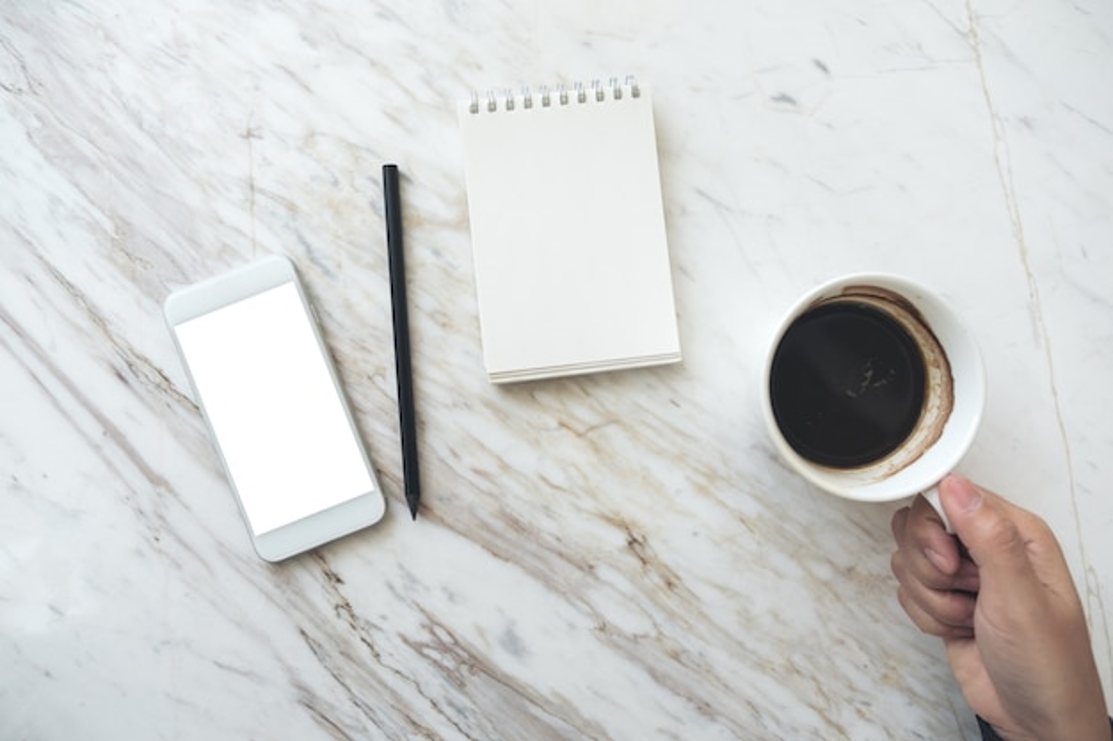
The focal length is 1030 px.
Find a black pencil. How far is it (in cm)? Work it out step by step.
Location: (400, 333)
Edges: (390, 166), (415, 517)
Apparent span = √((415 − 390)² + (517 − 166)²) = 352 px
Physical span ≈ 17.3 cm
Depth = focal length × physical span ÷ apparent span = 1030 × 17.3 ÷ 352 = 50.6 cm
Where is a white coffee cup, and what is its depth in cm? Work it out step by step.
Location: (939, 397)
Edges: (898, 498), (902, 278)
Apparent span = √((902 − 898)² + (498 − 278)²) = 220 px
Physical span ≈ 9.6 cm
Depth = focal length × physical span ÷ apparent span = 1030 × 9.6 ÷ 220 = 44.9 cm
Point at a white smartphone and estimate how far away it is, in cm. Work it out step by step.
Location: (274, 409)
Edges: (224, 274), (328, 541)
Apparent span = √((328 − 224)² + (541 − 274)²) = 287 px
Physical span ≈ 14.1 cm
Depth = focal length × physical span ÷ apparent span = 1030 × 14.1 ÷ 287 = 50.6 cm
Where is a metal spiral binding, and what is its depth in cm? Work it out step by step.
Location: (555, 96)
Edges: (468, 105), (639, 87)
Apparent span = √((639 − 468)² + (105 − 87)²) = 172 px
Physical span ≈ 8.3 cm
Depth = focal length × physical span ÷ apparent span = 1030 × 8.3 ÷ 172 = 49.7 cm
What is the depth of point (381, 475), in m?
0.515
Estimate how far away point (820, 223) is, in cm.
51.5
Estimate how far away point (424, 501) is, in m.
0.513
